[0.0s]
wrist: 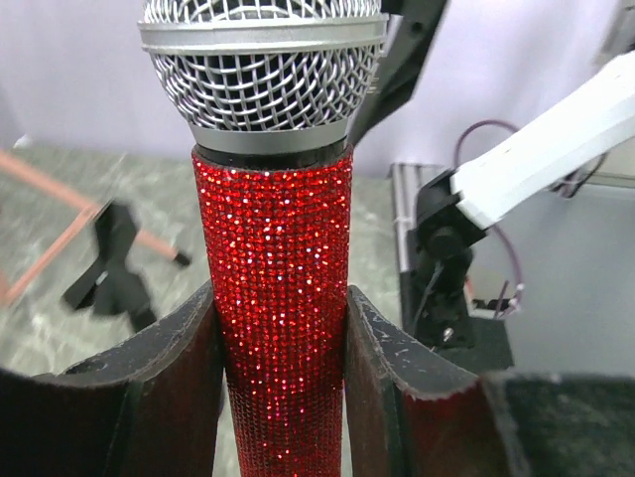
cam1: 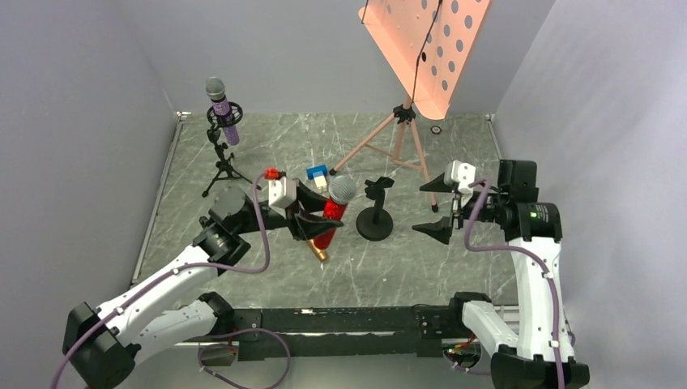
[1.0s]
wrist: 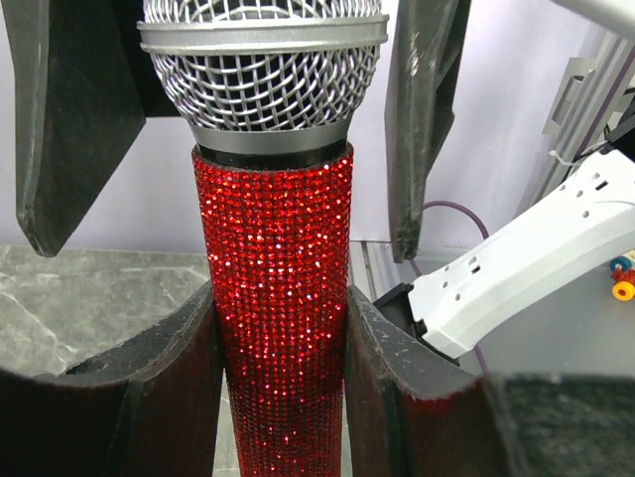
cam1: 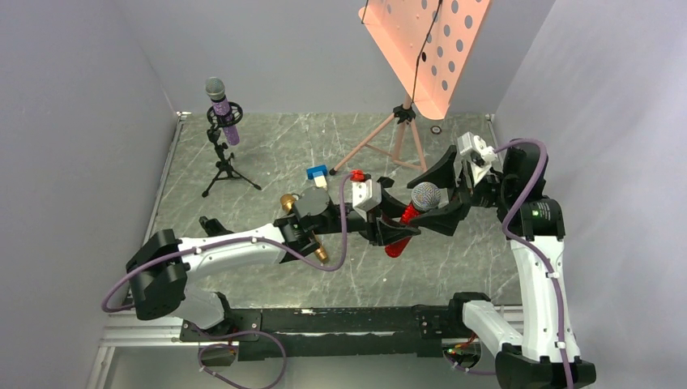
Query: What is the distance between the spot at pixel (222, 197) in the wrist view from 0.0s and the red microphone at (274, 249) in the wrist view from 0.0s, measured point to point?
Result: 16 millimeters
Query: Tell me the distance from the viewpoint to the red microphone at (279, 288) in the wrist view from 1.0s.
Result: 102 millimeters
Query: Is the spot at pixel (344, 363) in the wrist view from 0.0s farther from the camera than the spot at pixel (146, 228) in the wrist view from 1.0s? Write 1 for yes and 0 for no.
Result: 0
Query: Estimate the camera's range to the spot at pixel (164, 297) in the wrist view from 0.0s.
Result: 534 millimeters
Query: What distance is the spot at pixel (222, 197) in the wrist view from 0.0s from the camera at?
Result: 94 millimeters
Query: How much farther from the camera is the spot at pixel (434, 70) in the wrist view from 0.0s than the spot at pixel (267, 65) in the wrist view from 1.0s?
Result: 605 millimeters
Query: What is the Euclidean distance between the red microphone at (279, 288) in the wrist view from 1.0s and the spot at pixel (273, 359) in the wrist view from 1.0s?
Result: 22 millimeters
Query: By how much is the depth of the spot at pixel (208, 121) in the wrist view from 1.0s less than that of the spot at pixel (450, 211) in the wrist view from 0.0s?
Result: 371 millimeters
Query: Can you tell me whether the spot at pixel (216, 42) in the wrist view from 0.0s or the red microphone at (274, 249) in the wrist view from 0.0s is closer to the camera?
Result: The spot at pixel (216, 42) in the wrist view from 0.0s
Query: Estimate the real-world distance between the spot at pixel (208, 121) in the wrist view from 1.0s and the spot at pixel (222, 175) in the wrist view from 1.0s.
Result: 11 millimeters
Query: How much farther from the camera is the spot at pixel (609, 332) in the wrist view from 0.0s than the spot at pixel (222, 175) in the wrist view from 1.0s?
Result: 445 millimeters
